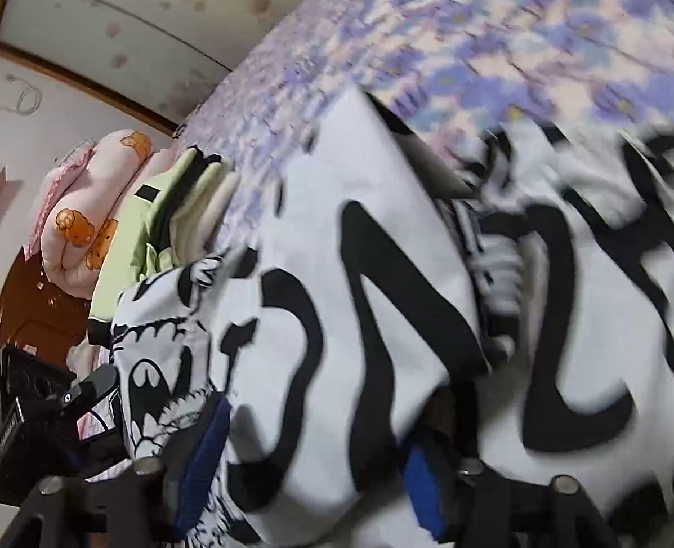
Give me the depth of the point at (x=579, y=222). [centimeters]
11.6 cm.

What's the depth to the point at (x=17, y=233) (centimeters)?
116.4 cm.

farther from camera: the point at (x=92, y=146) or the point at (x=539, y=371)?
The point at (x=92, y=146).

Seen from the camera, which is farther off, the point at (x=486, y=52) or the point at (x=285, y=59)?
The point at (x=285, y=59).

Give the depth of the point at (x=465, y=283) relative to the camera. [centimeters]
9.6 cm.

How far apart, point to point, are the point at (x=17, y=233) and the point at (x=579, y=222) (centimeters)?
201.9 cm.

